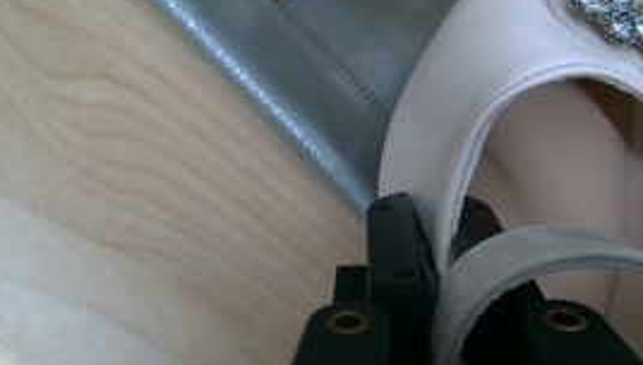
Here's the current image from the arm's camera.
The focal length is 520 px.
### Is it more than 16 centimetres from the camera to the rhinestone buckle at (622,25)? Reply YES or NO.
NO.

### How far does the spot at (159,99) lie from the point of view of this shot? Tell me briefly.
That's 14.5 centimetres.

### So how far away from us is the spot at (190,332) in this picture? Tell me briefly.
Around 13.6 centimetres.

